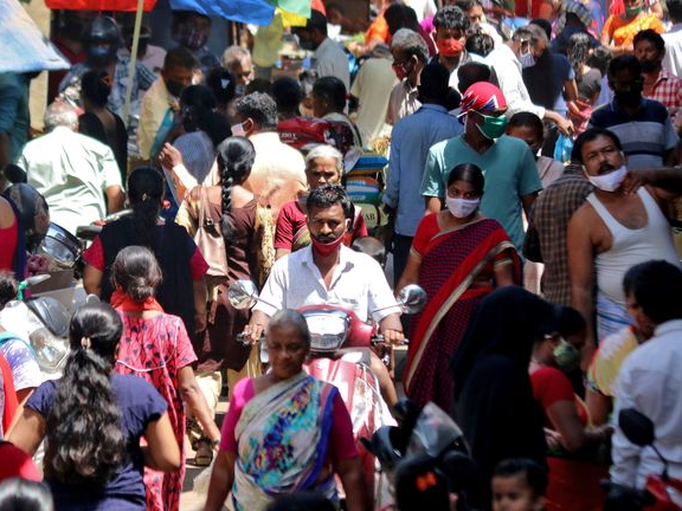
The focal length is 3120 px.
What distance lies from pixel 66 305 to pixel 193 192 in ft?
3.65

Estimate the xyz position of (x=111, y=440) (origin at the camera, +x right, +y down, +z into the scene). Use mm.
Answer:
(-892, 722, 12160)

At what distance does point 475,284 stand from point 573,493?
4.71 metres

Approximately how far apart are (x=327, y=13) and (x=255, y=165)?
72.8ft

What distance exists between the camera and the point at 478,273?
656 inches

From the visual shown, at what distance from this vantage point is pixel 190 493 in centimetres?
1837

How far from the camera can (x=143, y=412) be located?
1257 centimetres

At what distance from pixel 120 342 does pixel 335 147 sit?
28.7 ft

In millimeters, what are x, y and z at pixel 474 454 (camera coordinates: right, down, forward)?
(489, 732, 11463)

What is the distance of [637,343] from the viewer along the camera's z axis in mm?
12365

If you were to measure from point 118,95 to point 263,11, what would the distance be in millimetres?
1790

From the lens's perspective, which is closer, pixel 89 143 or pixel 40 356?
pixel 40 356

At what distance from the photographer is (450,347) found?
16.8 meters

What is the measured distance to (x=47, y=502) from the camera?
396 inches

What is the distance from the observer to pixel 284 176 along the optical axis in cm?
2084

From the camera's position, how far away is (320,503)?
959 centimetres

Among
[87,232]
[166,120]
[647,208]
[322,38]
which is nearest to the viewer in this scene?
[647,208]

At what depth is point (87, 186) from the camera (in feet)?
75.2

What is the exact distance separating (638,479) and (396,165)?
10.1 m

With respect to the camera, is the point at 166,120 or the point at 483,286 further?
the point at 166,120

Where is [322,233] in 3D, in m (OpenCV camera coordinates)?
(-0.09, -0.11, 16.00)

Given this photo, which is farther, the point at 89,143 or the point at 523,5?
the point at 523,5

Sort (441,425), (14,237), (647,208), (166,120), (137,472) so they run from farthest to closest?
1. (166,120)
2. (14,237)
3. (647,208)
4. (137,472)
5. (441,425)
